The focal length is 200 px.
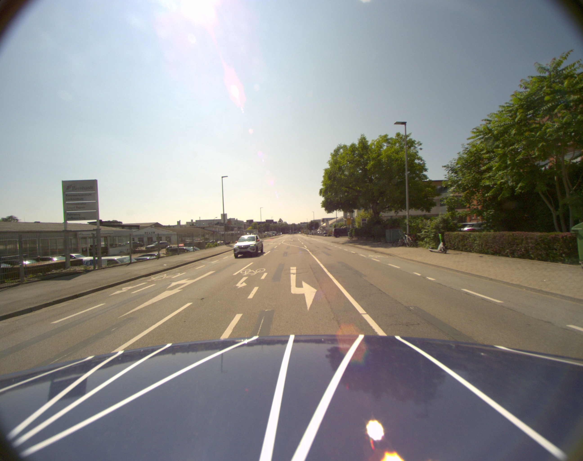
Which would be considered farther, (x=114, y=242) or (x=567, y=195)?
(x=114, y=242)

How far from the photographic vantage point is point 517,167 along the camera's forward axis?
27.9 ft

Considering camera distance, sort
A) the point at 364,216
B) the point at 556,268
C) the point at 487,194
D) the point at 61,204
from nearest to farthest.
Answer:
the point at 556,268, the point at 487,194, the point at 61,204, the point at 364,216

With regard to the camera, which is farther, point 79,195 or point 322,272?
point 79,195

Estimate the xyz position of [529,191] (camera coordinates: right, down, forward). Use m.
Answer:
(9.32, -1.64, 8.07)

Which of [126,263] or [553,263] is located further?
[126,263]

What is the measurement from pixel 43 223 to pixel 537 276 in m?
56.9

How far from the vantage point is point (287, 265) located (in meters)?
10.0

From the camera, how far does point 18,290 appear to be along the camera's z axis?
672cm

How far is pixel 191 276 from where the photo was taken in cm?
879

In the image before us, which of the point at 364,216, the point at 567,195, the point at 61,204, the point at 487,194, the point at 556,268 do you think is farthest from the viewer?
the point at 364,216

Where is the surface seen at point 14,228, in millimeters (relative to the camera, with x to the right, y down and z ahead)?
(-35796, -579, 26399)

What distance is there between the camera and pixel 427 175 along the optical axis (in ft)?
74.0

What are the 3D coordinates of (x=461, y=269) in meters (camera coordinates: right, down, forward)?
(6.54, 1.42, 7.93)

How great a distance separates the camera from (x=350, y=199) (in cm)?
2305

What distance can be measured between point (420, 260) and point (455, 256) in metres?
1.76

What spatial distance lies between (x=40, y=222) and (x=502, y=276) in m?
57.4

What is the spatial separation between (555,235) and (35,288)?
19710 millimetres

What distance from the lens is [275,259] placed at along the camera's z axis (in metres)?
12.6

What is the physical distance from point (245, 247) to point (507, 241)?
510 inches

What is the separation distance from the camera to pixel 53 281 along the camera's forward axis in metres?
7.80

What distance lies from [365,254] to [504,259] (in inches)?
271

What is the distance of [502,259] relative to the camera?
862 cm
